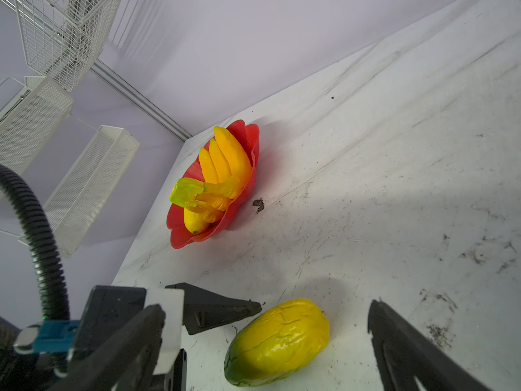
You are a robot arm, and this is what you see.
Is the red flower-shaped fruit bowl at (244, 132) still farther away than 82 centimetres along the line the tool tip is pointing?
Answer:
no
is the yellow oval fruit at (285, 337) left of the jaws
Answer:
no
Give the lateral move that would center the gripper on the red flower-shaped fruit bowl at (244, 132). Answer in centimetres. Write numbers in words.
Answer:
three centimetres to the left
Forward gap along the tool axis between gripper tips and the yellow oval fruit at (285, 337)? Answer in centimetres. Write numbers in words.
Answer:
five centimetres
